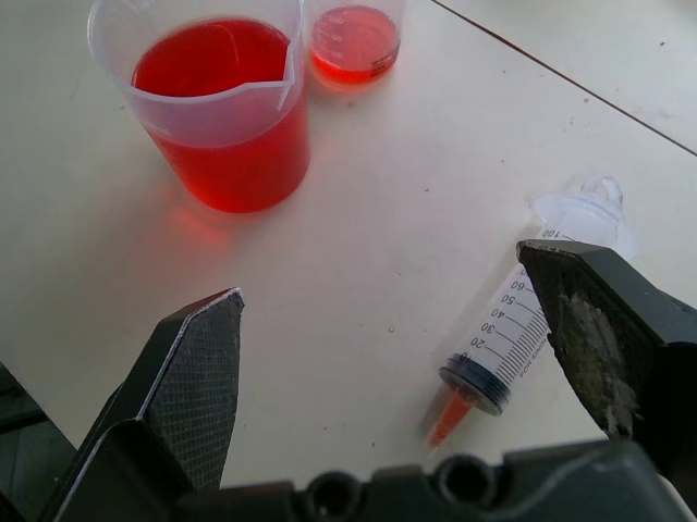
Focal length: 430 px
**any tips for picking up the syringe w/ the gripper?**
Grip it lightly around the middle of the barrel and avoid pushing the plunger.

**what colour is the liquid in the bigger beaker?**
Bright red

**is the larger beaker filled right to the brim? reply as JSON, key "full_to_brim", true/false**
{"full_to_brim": false}

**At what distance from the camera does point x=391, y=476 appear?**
5.4 cm

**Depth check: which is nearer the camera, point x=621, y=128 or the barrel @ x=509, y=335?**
the barrel @ x=509, y=335

